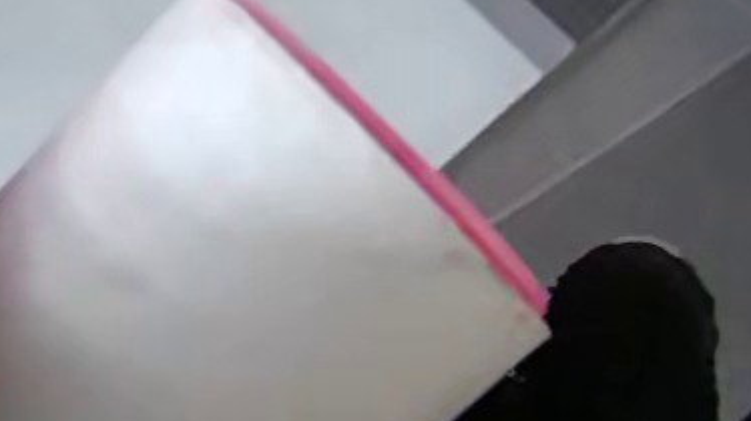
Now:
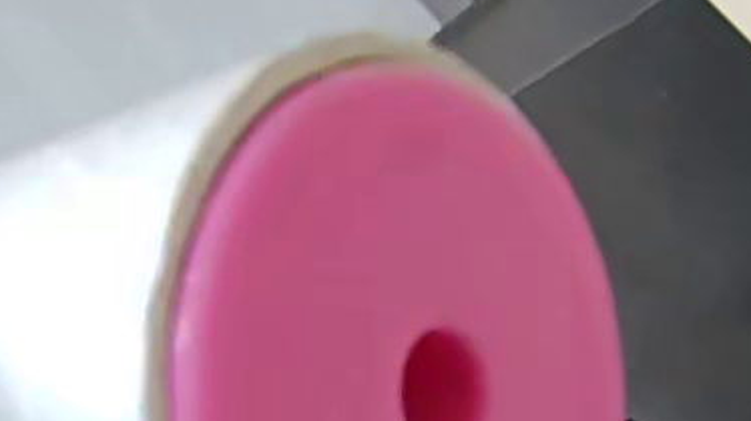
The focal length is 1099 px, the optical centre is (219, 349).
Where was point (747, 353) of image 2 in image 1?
out of view
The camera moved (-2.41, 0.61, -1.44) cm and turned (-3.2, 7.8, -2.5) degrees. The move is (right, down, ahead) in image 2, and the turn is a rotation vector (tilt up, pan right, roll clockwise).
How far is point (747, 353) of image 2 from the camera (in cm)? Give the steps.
Match in image 1: out of view, so can't triangulate
Estimated depth ≈ 49.0 cm
